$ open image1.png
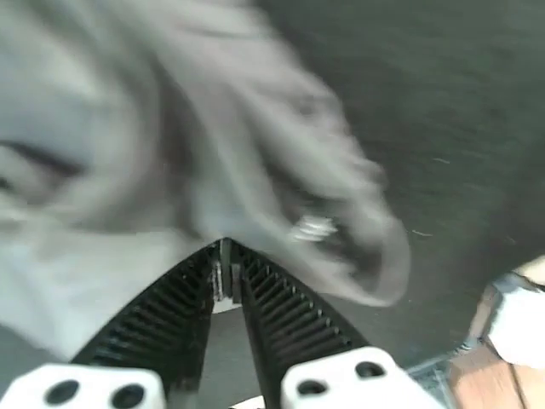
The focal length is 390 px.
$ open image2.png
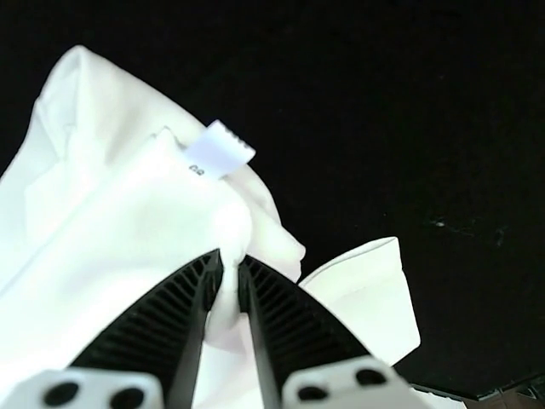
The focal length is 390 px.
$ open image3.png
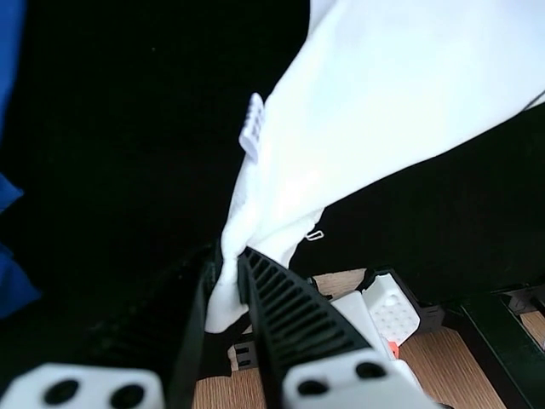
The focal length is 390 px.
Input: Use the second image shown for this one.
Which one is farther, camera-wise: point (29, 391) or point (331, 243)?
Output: I think point (331, 243).
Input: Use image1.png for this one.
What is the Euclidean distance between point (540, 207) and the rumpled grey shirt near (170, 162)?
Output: They're about 5.5 inches apart.
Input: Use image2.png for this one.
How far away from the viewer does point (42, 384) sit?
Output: 2.8 inches, roughly.
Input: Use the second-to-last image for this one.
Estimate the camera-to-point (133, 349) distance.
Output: Depth: 3.4 inches.
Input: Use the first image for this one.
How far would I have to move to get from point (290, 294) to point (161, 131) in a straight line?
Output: About 2.5 inches.
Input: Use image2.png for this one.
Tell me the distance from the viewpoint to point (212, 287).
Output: Depth: 4.7 inches.
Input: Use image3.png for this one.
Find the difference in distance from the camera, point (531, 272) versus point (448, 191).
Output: About 1.7 inches.
